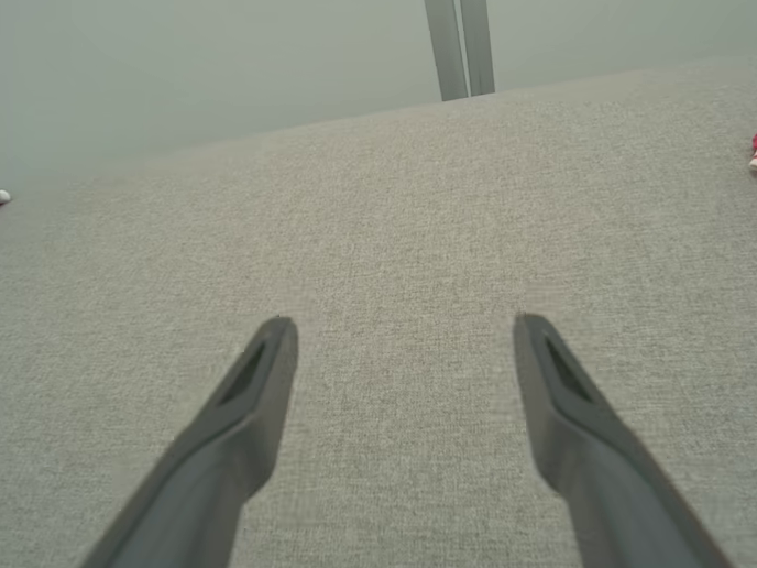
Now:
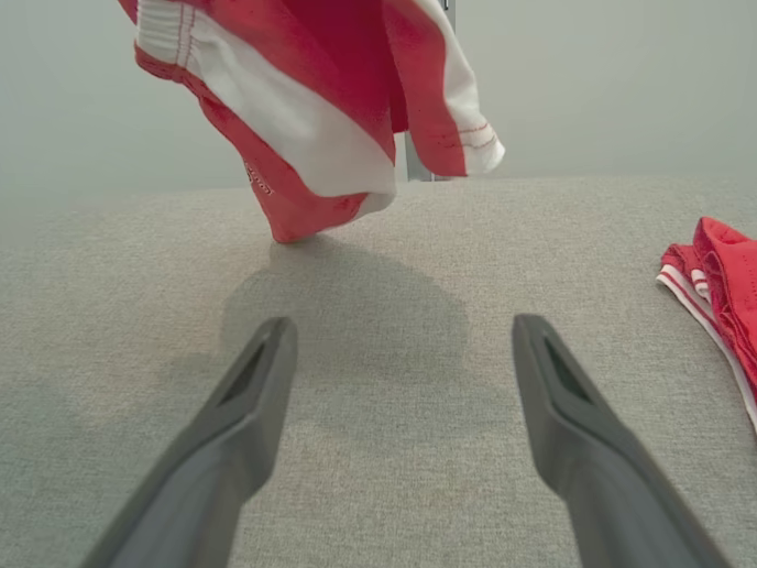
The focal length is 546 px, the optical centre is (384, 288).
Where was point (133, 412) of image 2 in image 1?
[158, 374]
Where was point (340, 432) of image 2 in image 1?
[383, 376]
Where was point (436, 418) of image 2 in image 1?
[494, 352]
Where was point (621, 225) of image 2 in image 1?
[697, 111]
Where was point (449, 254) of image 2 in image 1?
[494, 168]
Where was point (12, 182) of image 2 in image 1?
[46, 162]
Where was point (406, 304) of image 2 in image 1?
[449, 227]
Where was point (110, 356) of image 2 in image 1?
[132, 317]
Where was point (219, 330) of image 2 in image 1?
[244, 279]
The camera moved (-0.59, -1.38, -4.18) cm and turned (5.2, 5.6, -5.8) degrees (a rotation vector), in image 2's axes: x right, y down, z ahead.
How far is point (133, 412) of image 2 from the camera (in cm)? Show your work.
Match in image 1: (158, 374)
Lens distortion: small
Without the rotation = (158, 374) rotated by (-5.2, -5.6, 5.8) degrees = (77, 403)
Parallax in x = 77 - 133 = -56 px
Pixels from centre = 77 - 384 = -307 px
Depth = (focal length * move right - pixels from centre * move ahead) / parallax = (546 * (-0.59) - (-307) * (-4.18)) / (-56) = (-322.14 - 1283.26) / (-56) = -1605.4 / (-56) = 28.7 cm
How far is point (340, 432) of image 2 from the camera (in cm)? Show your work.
Match in image 1: (383, 376)
Lens distortion: small
Without the rotation = (383, 376) rotated by (-5.2, -5.6, 5.8) degrees = (317, 425)
Parallax in x = 317 - 340 = -23 px
Pixels from centre = 317 - 384 = -67 px
Depth = (focal length * move right - pixels from centre * move ahead) / parallax = (546 * (-0.59) - (-67) * (-4.18)) / (-23) = (-322.14 - 280.06) / (-23) = -602.2 / (-23) = 26.2 cm
